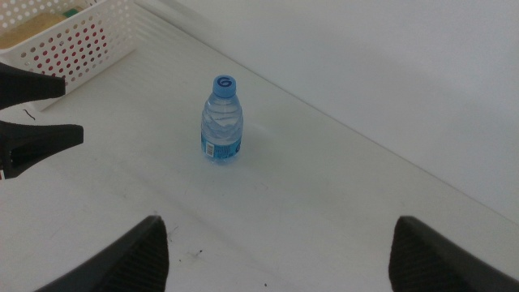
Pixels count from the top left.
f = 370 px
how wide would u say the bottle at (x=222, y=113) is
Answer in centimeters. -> 6.1
